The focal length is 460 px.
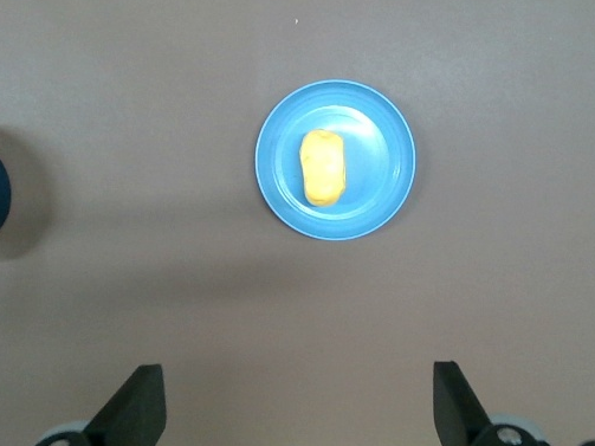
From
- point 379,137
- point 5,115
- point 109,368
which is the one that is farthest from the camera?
point 109,368

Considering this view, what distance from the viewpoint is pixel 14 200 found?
2.049 feet

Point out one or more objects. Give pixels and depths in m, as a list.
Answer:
- potato (323, 169): 0.533 m
- plate (379, 155): 0.570 m

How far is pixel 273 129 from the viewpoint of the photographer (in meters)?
0.57

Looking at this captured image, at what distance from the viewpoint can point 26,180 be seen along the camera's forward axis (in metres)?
0.62

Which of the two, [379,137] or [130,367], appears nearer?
[379,137]

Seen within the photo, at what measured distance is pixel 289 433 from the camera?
658mm

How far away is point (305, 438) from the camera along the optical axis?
65.8 cm

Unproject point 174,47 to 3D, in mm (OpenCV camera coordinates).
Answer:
(-153, -218, 571)

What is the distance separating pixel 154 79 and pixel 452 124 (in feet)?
1.25

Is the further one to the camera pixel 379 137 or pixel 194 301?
pixel 194 301

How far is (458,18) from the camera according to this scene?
53.7 cm

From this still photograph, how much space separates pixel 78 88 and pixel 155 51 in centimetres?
11.0

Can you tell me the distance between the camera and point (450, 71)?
54.9 cm

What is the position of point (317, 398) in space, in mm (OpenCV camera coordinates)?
(29, 243, 644)

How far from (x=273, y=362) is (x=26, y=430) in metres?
0.37

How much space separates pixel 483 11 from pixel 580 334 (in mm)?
444

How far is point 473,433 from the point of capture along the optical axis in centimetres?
11.2
